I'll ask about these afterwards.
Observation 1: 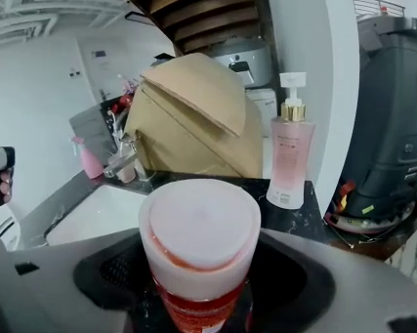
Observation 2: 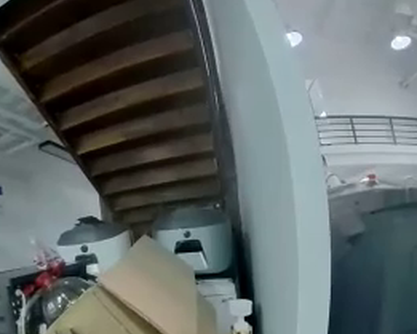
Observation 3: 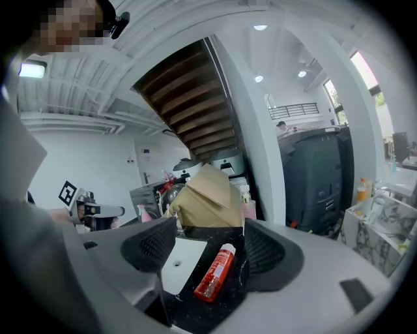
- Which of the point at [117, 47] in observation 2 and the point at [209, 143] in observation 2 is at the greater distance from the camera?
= point at [209, 143] in observation 2
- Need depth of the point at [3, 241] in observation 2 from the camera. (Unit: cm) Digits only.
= 201.0
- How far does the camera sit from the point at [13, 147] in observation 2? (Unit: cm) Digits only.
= 243.7
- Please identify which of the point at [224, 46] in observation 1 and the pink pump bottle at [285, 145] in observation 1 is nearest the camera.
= pink pump bottle at [285, 145] in observation 1
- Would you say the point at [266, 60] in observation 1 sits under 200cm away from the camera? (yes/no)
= yes
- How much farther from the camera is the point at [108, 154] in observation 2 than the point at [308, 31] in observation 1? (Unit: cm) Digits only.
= 181.2
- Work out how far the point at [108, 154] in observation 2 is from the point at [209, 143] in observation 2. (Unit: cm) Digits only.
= 94.7
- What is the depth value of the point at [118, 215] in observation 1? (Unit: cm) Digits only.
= 38.9
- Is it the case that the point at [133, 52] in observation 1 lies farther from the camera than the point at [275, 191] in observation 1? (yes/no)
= yes
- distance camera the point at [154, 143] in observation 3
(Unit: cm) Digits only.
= 289.4
